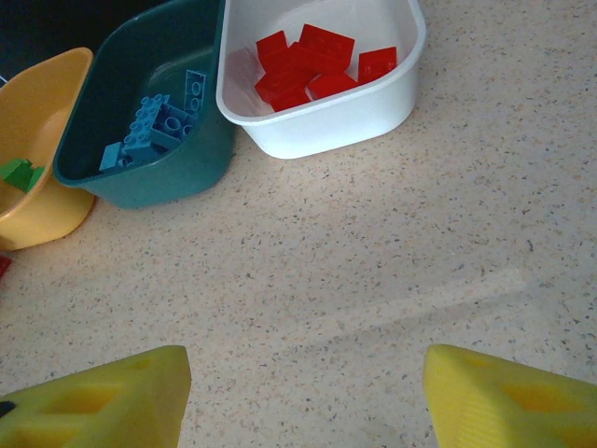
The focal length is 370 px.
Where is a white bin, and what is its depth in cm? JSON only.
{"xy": [359, 114], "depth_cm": 26.4}
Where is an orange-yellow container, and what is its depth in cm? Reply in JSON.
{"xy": [38, 98], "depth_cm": 47.5}
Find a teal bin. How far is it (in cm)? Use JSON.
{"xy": [144, 60], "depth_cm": 44.5}
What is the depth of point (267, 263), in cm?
28.1
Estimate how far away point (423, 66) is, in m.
0.320
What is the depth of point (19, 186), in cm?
42.6
